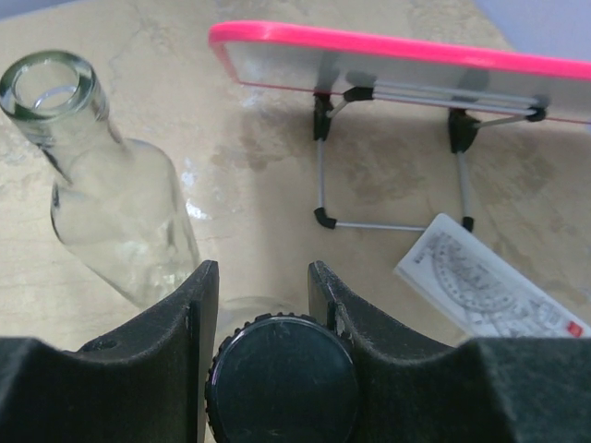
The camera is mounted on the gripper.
Checking: how far is pixel [379, 265] from my camera right now (mm)? Leave out the unit.
Answer:
383
Checking: how far is pixel [162, 140] from my camera right now (mm)? Leave out the unit.
Answer:
411
Checking: how far is pixel [367, 140] from my camera right now (mm)? Leave out the unit.
Answer:
440
Checking: how far is pixel [440, 178] from my camera right now (mm)? Leave out the unit.
Answer:
431
Checking: how far is pixel [227, 118] from my camera right now (mm)? Leave out the unit.
Answer:
431
Checking: how far is pixel [431, 184] from my camera right now (mm)? Leave out the unit.
Answer:
427
